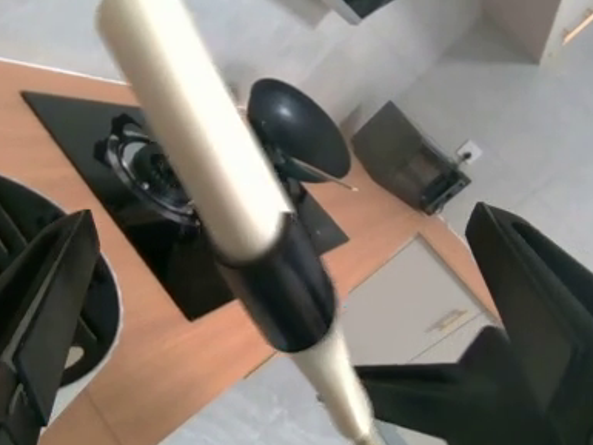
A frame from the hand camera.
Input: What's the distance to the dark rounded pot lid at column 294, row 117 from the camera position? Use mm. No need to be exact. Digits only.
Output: 1166
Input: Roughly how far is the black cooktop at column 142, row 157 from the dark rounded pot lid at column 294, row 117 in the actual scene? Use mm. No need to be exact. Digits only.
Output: 478
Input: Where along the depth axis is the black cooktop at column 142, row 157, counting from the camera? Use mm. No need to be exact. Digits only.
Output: 774
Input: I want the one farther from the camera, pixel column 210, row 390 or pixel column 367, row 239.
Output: pixel column 367, row 239
